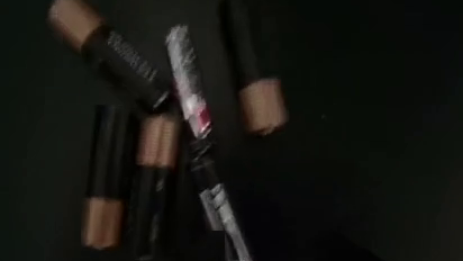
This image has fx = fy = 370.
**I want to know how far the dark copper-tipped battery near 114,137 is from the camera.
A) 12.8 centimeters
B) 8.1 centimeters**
A

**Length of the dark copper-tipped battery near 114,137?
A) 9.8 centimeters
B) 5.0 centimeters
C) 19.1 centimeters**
B

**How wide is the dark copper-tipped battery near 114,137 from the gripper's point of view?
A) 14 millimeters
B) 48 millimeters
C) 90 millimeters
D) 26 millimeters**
A

